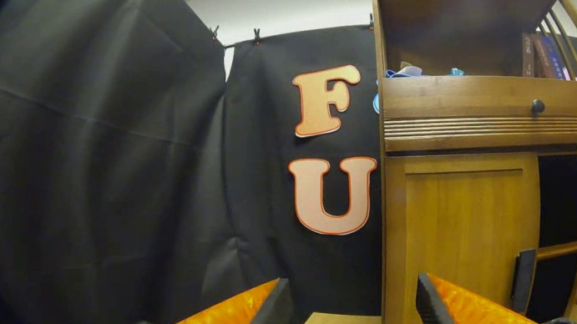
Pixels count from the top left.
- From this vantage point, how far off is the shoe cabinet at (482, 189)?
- It's about 34.1 cm away.
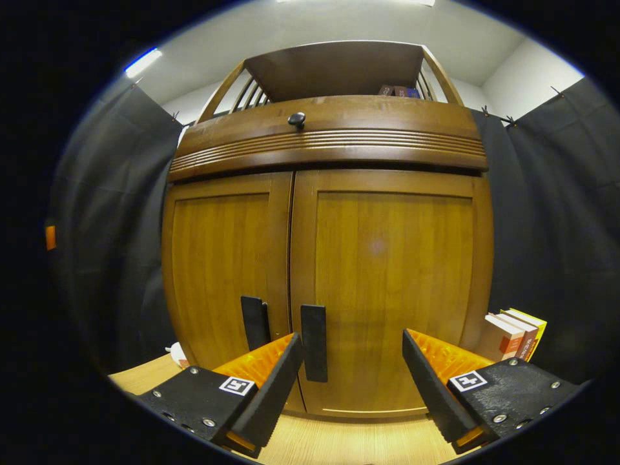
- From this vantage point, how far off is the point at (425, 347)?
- It's about 9.8 cm away.
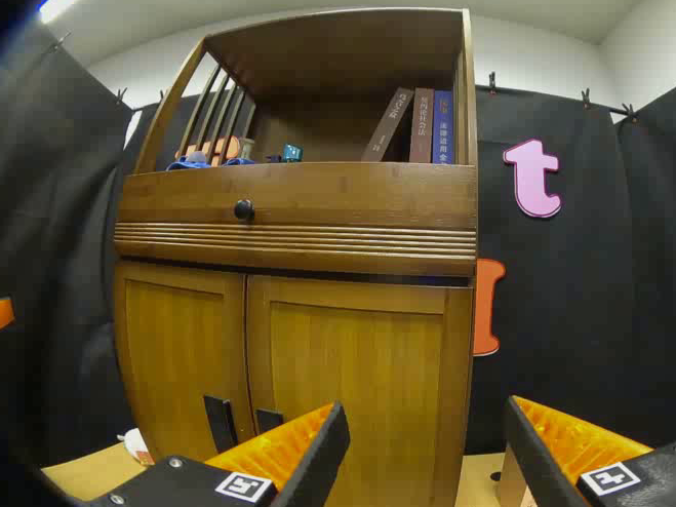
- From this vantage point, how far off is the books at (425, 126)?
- It's about 64.5 cm away.
